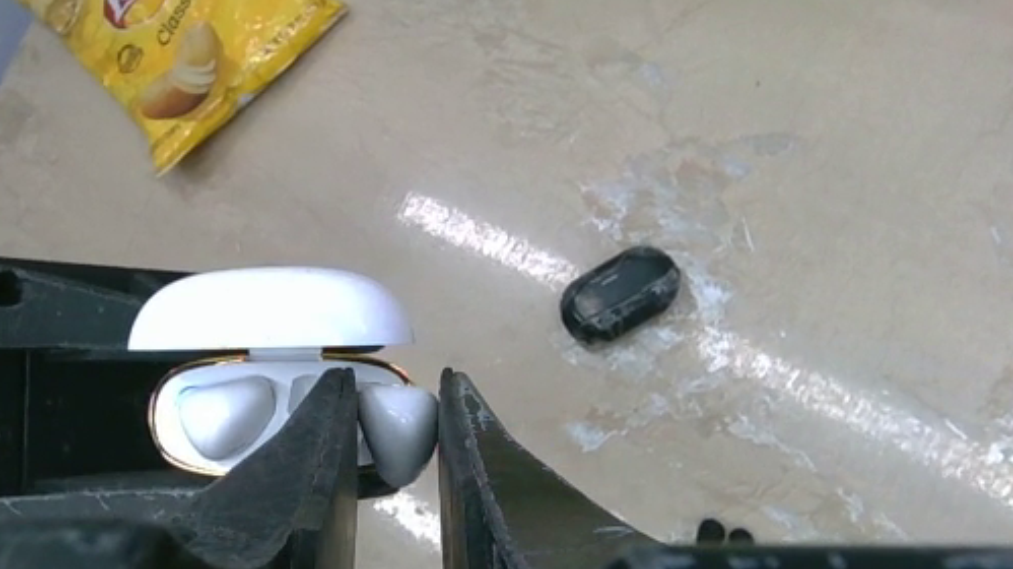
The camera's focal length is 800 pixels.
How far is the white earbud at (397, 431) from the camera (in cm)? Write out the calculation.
Actual size ≈ 1.7 cm
Opposite edges: (397, 387), (397, 488)
Size in the image = 488 - 387 = 101 px
Distance = focal length * actual size / size in the image = 800 * 1.7 / 101 = 13.5 cm
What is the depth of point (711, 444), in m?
0.417
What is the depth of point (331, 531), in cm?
7.6
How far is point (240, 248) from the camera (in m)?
0.541
